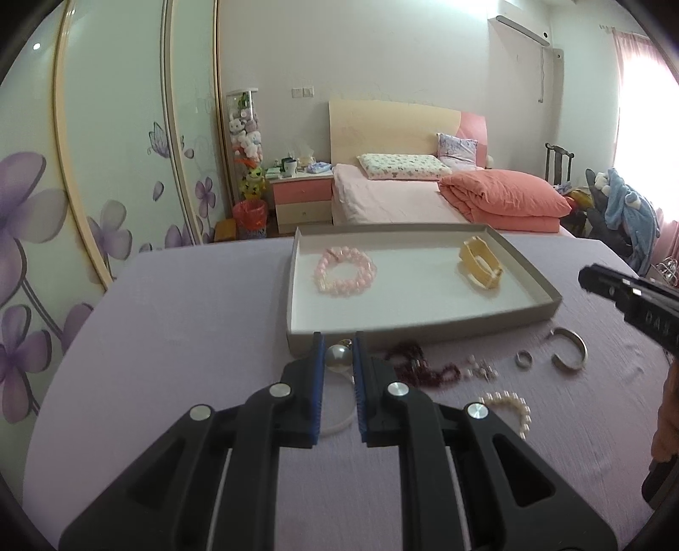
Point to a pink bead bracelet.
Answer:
(345,270)

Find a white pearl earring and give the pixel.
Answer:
(338, 358)

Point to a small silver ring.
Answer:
(524, 360)

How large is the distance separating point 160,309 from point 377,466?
309 millimetres

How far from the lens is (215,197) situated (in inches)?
67.05

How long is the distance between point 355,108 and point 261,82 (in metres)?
0.80

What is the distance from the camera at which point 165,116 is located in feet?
3.05

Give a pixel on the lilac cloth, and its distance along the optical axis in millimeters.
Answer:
[170, 360], 221 millimeters

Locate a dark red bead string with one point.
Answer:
(418, 367)

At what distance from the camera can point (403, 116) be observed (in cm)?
181.7

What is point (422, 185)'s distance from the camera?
1.61 metres

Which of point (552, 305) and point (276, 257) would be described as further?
point (276, 257)

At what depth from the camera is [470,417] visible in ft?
0.19

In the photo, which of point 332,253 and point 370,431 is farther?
point 332,253

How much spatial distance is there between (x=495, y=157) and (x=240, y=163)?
241.2 centimetres

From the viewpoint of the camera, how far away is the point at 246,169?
1819 mm

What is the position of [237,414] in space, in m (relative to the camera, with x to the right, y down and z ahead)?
(-0.030, 0.041, 0.066)

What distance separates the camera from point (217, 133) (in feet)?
5.49

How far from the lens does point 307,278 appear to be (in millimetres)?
327

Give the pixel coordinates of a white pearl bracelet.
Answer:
[511, 407]

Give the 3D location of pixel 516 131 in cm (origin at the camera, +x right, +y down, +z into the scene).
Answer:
(186.3, -153.0, 194.6)

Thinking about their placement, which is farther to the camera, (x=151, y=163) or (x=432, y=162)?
(x=432, y=162)

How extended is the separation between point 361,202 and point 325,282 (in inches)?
44.46
